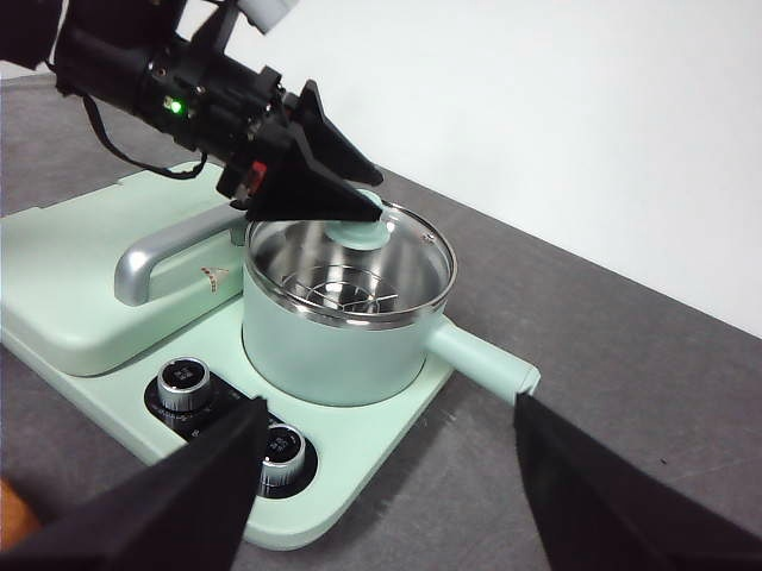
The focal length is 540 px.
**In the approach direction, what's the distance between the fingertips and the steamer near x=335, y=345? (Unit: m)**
0.212

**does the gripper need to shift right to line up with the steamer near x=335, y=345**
no

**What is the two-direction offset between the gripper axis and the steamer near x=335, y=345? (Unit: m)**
0.037 left / 0.095 down

